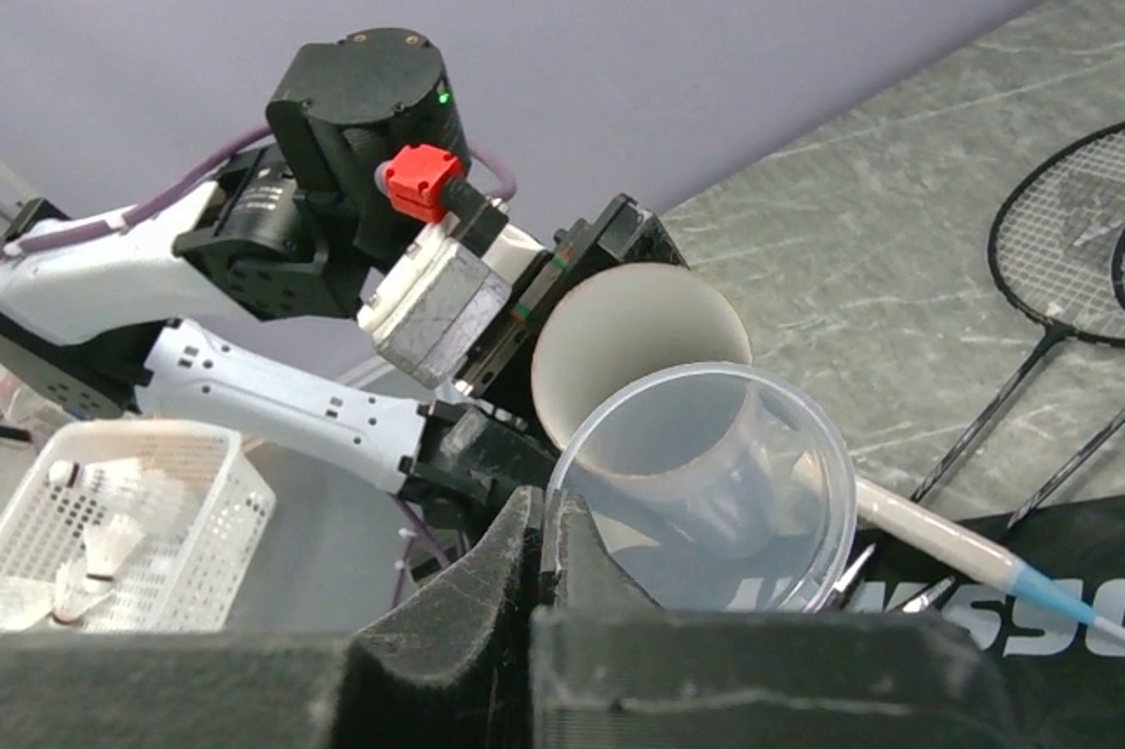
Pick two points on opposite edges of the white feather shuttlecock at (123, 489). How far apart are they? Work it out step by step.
Real size: about 6.6 cm
Edges: (112, 513), (139, 458)
Apparent size = sqrt((139 - 112)^2 + (513 - 458)^2) = 61 px
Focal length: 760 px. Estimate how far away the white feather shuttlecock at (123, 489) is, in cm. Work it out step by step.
Distance from the camera = focal length * real size / apparent size = 760 * 6.6 / 61 = 82.2 cm
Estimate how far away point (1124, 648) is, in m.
0.431
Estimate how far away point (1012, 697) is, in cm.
44.6
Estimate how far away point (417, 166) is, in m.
0.233
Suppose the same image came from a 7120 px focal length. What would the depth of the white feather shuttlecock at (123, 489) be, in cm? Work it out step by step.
Distance from the camera = focal length * real size / apparent size = 7120 * 6.6 / 61 = 770.4 cm
